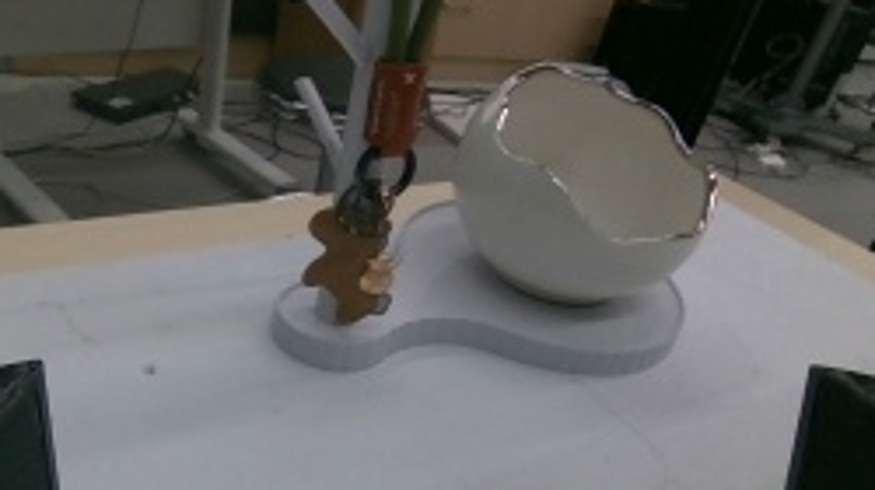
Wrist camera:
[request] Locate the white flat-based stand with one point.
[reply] x=477, y=330
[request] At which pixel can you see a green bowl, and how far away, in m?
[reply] I don't see a green bowl.
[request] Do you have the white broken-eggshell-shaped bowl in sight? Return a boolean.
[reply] True
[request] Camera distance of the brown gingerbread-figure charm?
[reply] 0.335 m.
